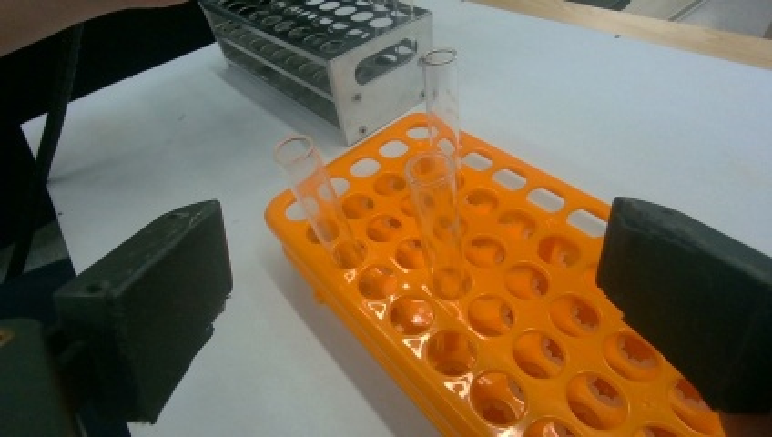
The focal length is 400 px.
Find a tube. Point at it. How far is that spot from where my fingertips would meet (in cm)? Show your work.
Where the fingertips would meet: pixel (416, 241), depth ≈ 11.2 cm
Tube: pixel (295, 155), depth ≈ 13.7 cm
Forward = object depth - fingertip depth = 13.7 - 11.2 = 2.5 cm
Right of the fingertips ≈ -4.0 cm
Down from the fingertips ≈ -2.8 cm
Straight-line distance = √(forward² + right² + down²) = √(2.5² + (-4.0)² + (-2.8)²) = 5.5 cm
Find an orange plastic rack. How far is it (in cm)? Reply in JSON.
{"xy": [518, 359], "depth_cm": 14.7}
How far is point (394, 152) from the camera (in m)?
0.262
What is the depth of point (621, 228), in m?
0.079
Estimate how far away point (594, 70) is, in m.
0.354
